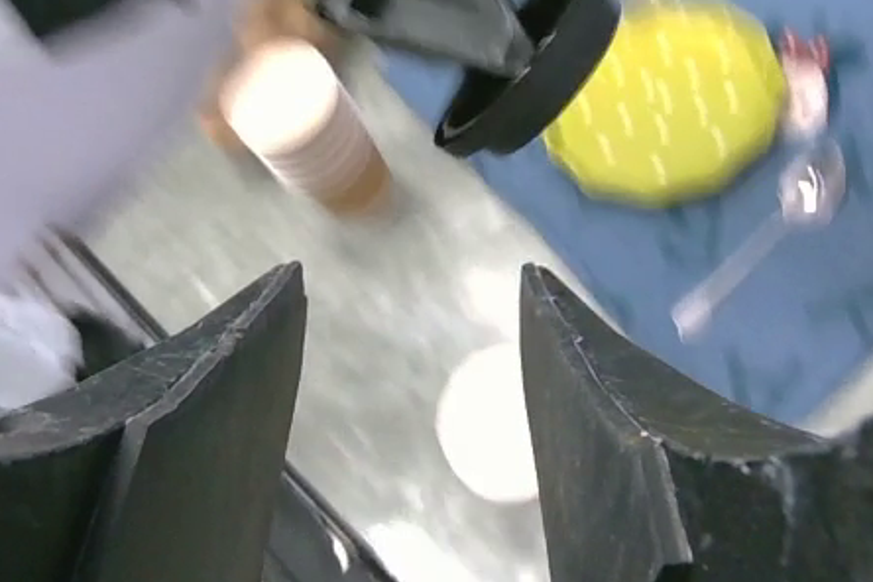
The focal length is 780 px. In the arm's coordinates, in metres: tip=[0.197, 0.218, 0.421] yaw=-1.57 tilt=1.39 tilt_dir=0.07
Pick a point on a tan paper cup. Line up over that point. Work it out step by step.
Tan paper cup: at (288, 105)
Spot straight below the gripper: (671, 510)
Offset right in the image: about -0.225 m
Offset up in the image: about 0.276 m
Image right, in the arm's axes = (cos(yaw), sin(yaw)) = (cos(-1.57), sin(-1.57)) = (0.001, -1.000)
Image up, in the arm's axes = (-sin(yaw), cos(yaw)) = (1.000, 0.001)
Move = offset right * image right + offset up * image up = -0.225 * (0.001, -1.000) + 0.276 * (1.000, 0.001) = (0.276, 0.225) m
Goal = tip + move = (0.197, 0.218) + (0.276, 0.225) = (0.473, 0.443) m
Distance to move = sqrt(0.276^2 + 0.225^2) = 0.356 m
Lined up already (within 0.02 m)? 0.356 >= 0.02, so no
